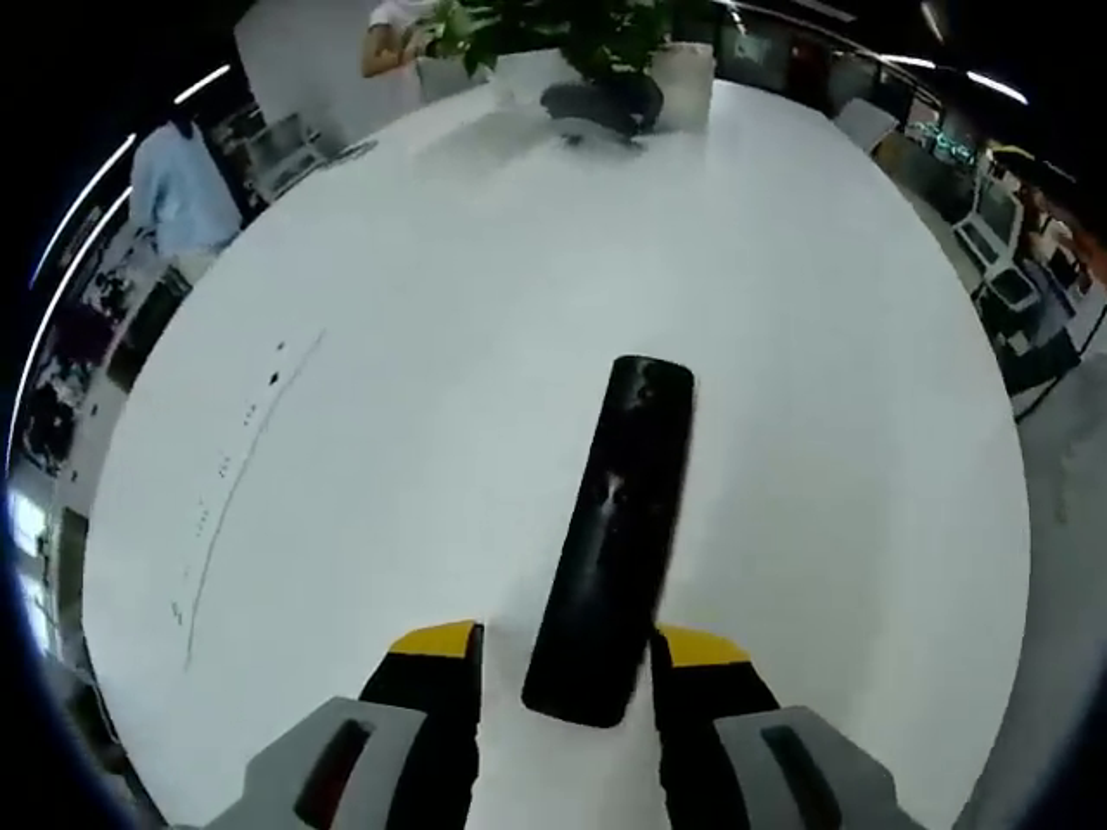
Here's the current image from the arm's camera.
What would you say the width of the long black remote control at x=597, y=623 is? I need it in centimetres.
3.9 centimetres
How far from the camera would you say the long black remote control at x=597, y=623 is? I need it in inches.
4.7 inches
